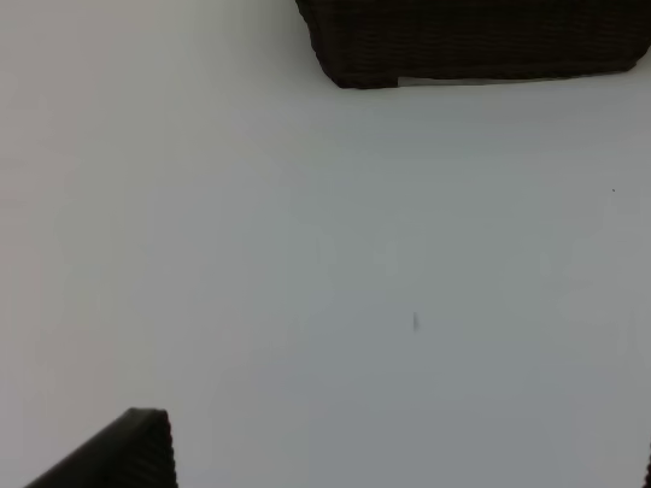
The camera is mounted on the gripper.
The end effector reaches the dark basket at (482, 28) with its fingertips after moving 2.4 in right, 0.7 in up and 16.3 in forward.
